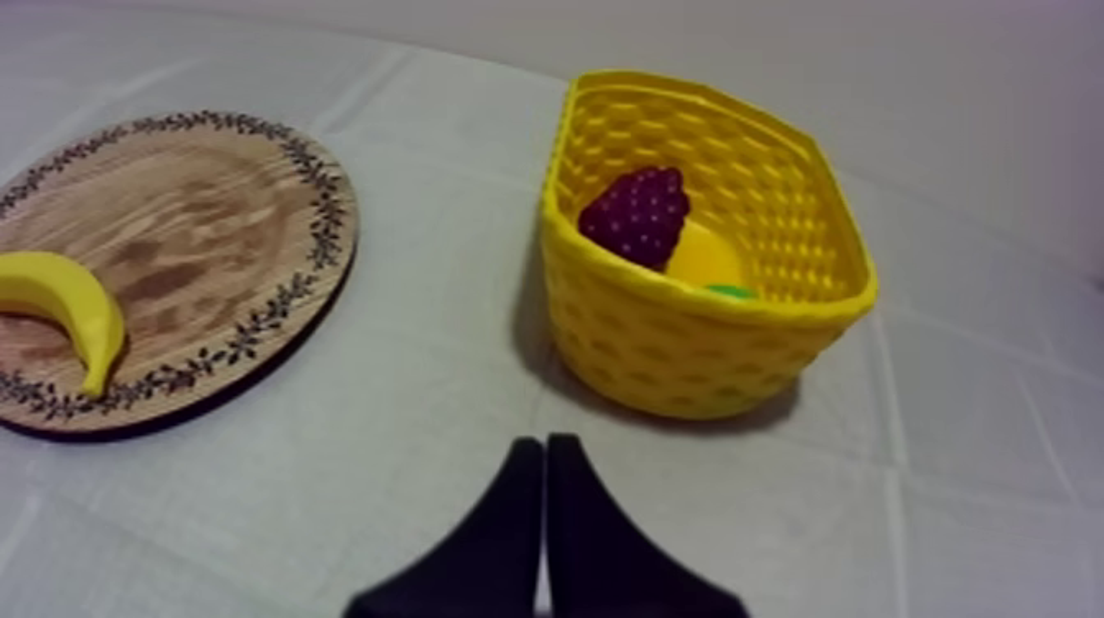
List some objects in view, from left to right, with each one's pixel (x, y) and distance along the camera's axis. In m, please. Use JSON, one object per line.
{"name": "yellow banana", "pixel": [51, 286], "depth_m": 0.264}
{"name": "round wooden board", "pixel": [219, 237], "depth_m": 0.356}
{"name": "purple grape bunch", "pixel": [639, 219], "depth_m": 0.384}
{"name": "yellow basket", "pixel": [644, 341], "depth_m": 0.288}
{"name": "yellow toy fruit", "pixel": [702, 257], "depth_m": 0.440}

